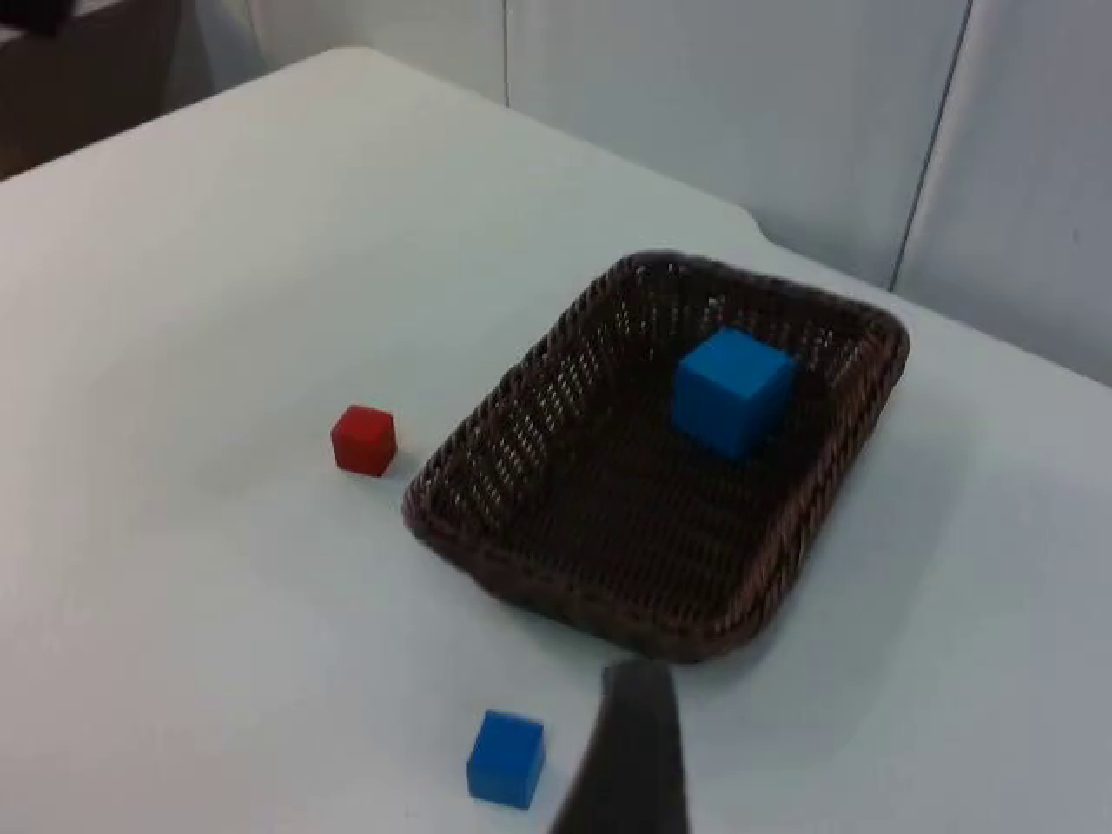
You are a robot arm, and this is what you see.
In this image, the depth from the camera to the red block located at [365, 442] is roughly 61.7 cm.
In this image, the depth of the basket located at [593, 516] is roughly 59.5 cm.
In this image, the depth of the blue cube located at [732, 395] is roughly 59.2 cm.
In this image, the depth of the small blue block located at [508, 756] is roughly 46.9 cm.
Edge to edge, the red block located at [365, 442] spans 3.6 cm.
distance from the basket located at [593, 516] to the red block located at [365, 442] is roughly 14.0 cm
